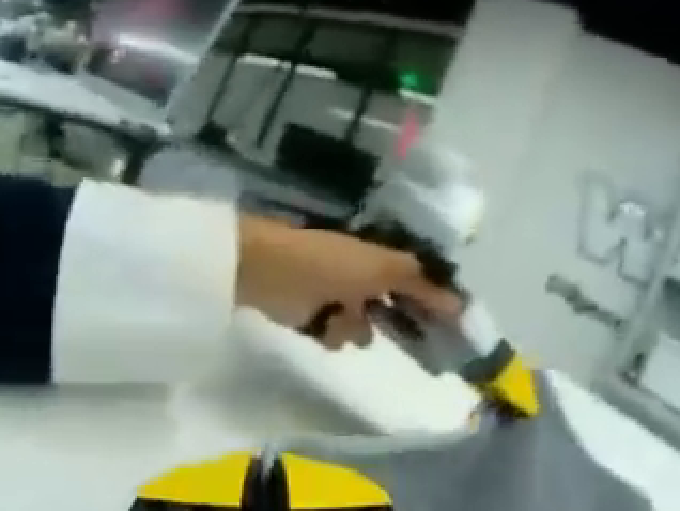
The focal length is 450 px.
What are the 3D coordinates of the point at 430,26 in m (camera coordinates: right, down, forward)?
(0.829, -1.868, 3.407)

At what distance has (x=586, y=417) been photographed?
66.7 centimetres

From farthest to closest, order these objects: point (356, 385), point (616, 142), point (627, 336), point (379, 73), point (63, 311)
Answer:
point (379, 73) → point (616, 142) → point (627, 336) → point (356, 385) → point (63, 311)

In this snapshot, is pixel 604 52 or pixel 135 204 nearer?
pixel 135 204

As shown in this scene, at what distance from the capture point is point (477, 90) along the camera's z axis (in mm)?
2567

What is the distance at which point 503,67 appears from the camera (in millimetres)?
2494

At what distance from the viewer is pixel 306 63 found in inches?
158.09

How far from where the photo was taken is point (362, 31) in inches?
147.90

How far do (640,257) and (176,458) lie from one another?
265.0 cm

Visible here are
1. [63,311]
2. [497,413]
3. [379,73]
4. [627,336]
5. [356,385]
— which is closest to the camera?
[63,311]

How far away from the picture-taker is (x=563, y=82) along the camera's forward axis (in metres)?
2.387

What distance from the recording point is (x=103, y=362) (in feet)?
0.611

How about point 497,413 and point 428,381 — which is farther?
point 428,381

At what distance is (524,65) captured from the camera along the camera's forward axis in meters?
2.436

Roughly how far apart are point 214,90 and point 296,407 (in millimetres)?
4813

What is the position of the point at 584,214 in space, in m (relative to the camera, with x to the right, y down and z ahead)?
(1.416, -0.218, 2.334)

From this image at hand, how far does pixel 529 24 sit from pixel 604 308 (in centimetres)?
172.2

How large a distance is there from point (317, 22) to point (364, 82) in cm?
90.0

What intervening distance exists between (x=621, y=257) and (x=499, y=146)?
959 millimetres

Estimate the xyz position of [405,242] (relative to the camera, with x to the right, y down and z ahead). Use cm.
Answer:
(4.2, -0.8, 28.7)

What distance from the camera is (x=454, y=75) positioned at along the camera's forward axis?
8.672ft

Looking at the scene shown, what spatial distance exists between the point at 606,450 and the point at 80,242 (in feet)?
2.287

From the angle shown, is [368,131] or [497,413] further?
[368,131]
